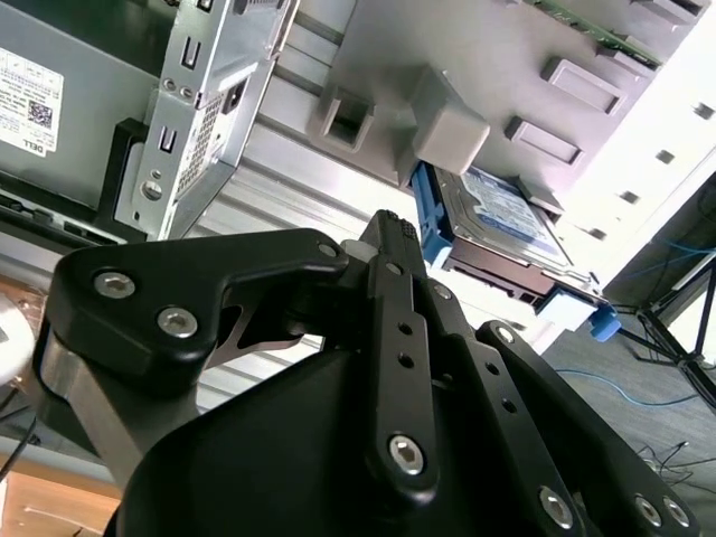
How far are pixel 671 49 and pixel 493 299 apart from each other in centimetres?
24.2

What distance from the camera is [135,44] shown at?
0.688ft

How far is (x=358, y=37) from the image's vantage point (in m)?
0.314

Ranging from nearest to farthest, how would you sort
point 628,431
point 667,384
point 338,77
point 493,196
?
point 493,196 → point 338,77 → point 667,384 → point 628,431

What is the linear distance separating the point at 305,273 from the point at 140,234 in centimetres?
14.7

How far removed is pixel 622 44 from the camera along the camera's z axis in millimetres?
284

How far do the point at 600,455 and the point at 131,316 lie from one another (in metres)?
0.091

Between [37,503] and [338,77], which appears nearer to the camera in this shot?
[338,77]

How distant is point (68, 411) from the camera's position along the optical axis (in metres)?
0.081

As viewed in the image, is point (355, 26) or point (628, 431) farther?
point (628, 431)

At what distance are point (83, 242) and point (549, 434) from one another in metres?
0.225

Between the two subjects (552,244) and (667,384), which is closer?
(552,244)

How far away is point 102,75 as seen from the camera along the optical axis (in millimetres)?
188

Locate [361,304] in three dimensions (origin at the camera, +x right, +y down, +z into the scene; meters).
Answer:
(0.001, 0.010, 0.110)

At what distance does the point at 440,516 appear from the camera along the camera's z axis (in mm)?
64

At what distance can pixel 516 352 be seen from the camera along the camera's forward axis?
4.36 inches

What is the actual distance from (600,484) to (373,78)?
1.003ft

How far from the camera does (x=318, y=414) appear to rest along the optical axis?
0.073 meters

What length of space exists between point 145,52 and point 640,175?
372 mm

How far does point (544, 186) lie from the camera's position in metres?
0.363

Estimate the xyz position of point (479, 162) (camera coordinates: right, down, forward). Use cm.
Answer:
(9.8, -8.3, 35.5)

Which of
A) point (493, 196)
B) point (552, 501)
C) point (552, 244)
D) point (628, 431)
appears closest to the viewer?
point (552, 501)

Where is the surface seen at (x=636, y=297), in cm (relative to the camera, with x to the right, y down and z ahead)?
(89.6, 9.9, 140.8)
